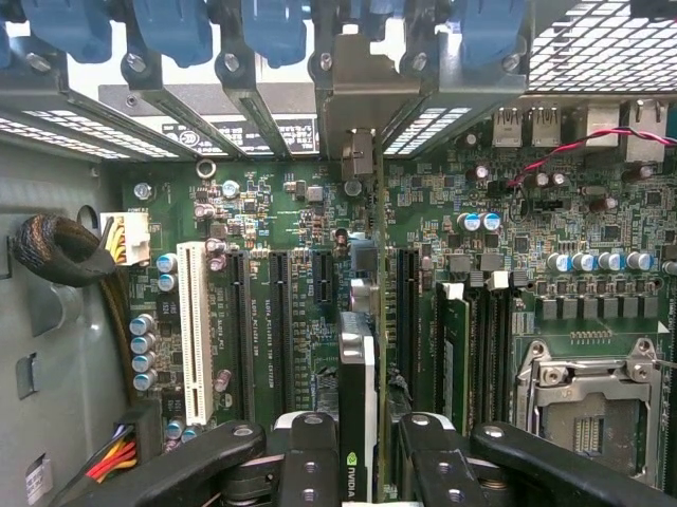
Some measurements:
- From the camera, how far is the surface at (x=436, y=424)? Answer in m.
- 0.107 metres.
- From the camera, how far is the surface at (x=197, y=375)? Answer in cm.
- 19.3 centimetres.
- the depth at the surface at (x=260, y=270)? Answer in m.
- 0.203 metres.
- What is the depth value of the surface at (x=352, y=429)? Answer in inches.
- 5.4 inches.
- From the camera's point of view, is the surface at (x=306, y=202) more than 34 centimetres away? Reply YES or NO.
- NO.
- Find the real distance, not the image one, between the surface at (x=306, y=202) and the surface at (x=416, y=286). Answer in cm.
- 6.7 centimetres.
